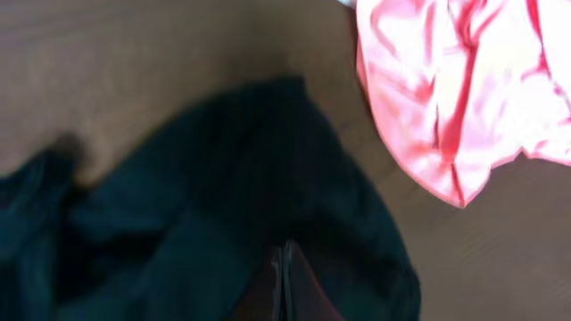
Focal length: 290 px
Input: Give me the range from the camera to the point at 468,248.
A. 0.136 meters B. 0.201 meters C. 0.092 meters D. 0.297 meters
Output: B
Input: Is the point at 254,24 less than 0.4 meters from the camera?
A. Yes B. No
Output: A
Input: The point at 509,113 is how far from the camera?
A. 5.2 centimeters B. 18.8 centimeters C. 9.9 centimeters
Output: B
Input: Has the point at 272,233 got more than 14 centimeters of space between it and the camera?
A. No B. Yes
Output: B
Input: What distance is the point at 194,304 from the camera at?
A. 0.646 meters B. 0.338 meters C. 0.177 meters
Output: C
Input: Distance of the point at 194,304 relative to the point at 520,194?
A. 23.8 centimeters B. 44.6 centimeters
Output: A
